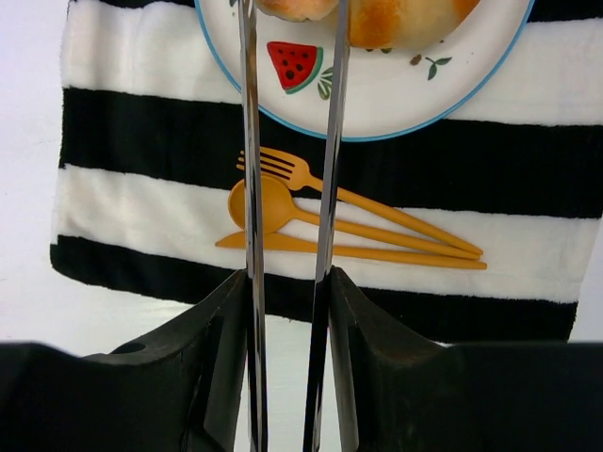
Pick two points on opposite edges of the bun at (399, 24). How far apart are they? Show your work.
Actual span ≈ 6.5 cm
Edge pixels: (350, 24), (459, 24)
Apparent span = 459 − 350 = 109 px
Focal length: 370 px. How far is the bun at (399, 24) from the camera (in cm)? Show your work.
Depth = focal length × actual span ÷ apparent span = 370 × 6.5 ÷ 109 = 22.1 cm
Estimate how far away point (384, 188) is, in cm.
25.3
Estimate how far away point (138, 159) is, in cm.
26.0
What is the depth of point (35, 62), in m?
0.266
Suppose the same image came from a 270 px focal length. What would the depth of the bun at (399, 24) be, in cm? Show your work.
Depth = focal length × actual span ÷ apparent span = 270 × 6.5 ÷ 109 = 16.1 cm
